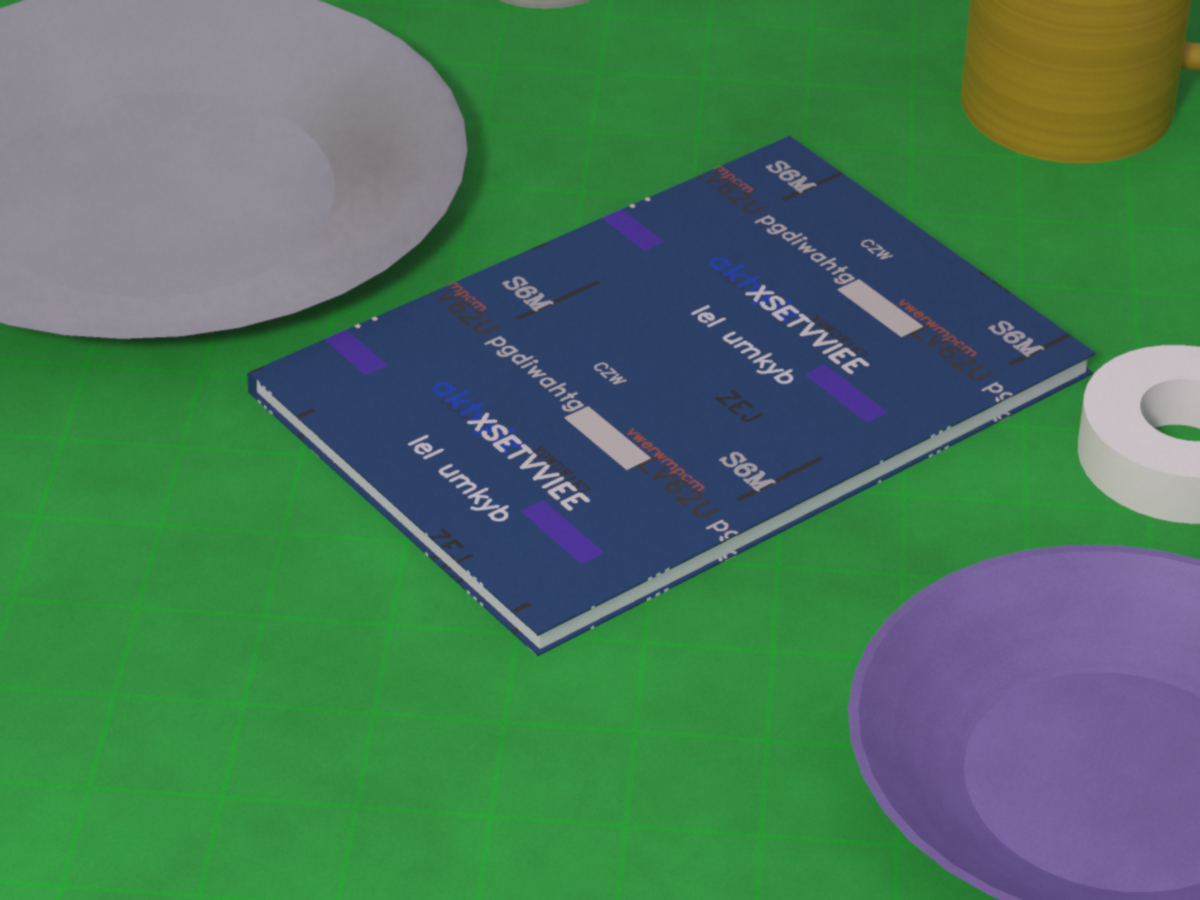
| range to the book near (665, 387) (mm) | 1137 |
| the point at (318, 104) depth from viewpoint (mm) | 1263 |
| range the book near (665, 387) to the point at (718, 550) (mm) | 77 |
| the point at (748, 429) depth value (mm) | 1121 |
